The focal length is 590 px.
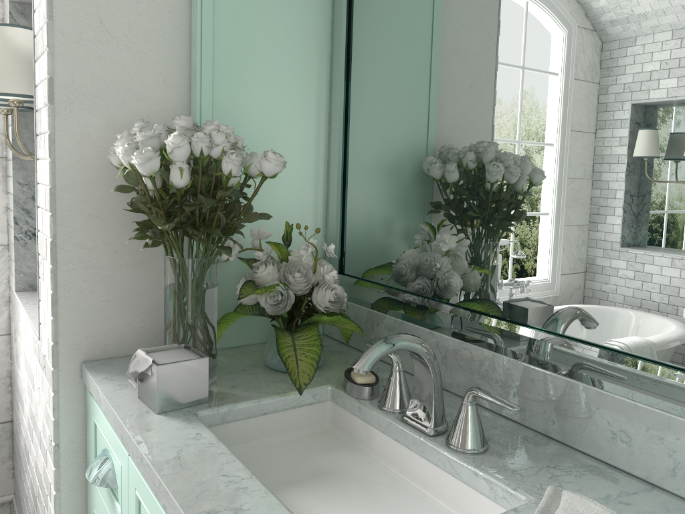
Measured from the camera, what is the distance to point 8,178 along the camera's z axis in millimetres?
2432

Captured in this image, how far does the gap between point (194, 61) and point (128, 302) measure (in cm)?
68

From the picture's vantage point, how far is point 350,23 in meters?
1.75

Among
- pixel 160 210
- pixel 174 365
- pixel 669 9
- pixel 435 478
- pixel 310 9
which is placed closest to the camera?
pixel 669 9

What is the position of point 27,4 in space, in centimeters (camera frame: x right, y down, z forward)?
(-118, -85, 221)

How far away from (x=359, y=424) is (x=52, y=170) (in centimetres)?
97

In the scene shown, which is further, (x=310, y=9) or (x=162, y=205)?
(x=310, y=9)

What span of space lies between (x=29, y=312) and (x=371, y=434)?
1295 mm

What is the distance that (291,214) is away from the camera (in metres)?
1.80

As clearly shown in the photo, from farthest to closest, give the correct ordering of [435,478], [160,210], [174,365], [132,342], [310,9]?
[310,9]
[132,342]
[160,210]
[174,365]
[435,478]

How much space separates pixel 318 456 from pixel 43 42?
1.21 metres

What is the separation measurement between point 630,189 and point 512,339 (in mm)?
399

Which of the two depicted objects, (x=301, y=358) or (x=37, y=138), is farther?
(x=37, y=138)

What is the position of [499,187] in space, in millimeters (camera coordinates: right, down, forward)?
(344, -97, 1301)

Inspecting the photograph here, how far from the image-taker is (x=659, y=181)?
101 cm

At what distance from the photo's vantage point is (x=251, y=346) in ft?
5.76

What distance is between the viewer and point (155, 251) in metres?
1.64

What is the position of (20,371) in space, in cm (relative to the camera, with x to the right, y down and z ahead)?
(-121, 52, 223)

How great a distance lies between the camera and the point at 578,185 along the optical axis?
1.14 metres

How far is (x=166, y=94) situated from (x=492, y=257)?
0.97 metres

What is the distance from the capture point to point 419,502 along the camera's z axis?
3.76ft

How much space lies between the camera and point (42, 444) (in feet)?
5.69

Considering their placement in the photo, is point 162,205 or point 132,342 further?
point 132,342
